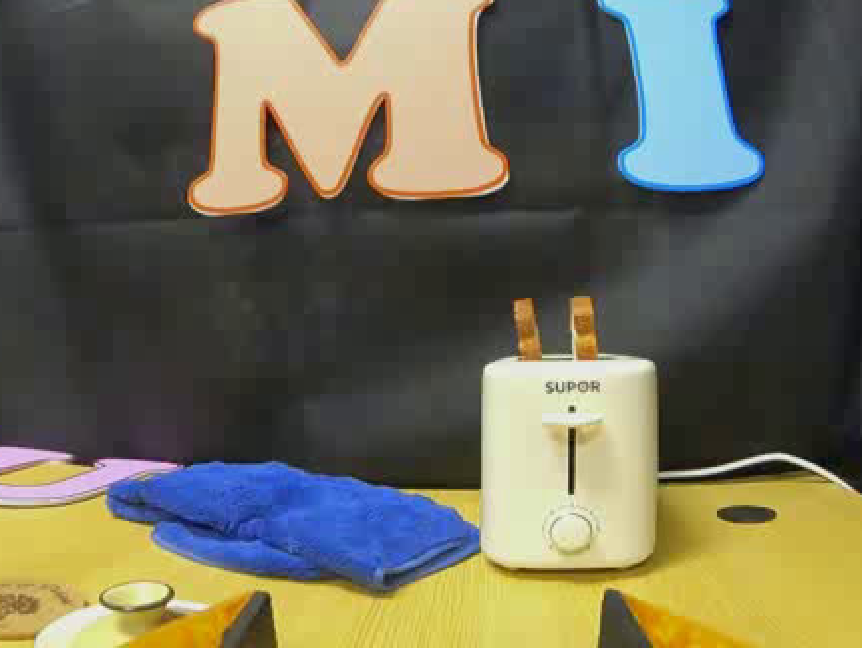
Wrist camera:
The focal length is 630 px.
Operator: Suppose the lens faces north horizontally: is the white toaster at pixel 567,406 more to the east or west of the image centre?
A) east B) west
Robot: A
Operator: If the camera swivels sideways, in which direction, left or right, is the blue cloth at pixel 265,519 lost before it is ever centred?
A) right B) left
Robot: A
